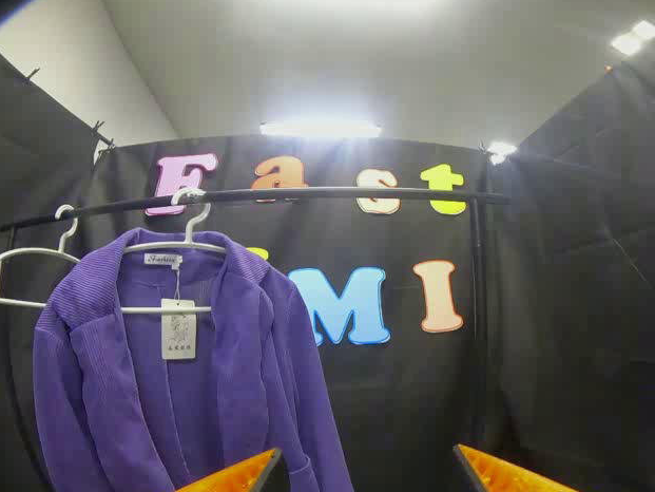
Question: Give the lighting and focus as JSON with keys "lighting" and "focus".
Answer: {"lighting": "bright overhead lights", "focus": "slightly soft"}

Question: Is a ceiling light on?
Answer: Yes, it's lit.

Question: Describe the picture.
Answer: A purple jacket hangs on a white hanger from a black rail, beside an empty hanger, with colourful letters on a black backdrop and two orange gripper tips at the bottom.

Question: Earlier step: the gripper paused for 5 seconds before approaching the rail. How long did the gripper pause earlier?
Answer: It paused for 5 seconds.

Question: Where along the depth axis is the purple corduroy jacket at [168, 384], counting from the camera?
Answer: around 39.2 centimetres

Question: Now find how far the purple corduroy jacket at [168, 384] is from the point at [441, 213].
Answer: around 116.2 centimetres

